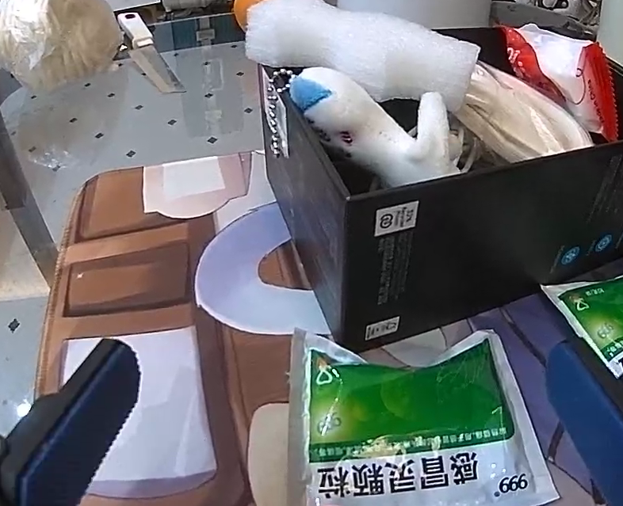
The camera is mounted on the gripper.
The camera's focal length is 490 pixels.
the green-and-white packet at (410, 435) range from camera: 14.4cm
the black box at (506, 220) or the printed mat at (156, 276) in front: the black box
measured depth of the small white plush toy at (387, 134): 15.8cm
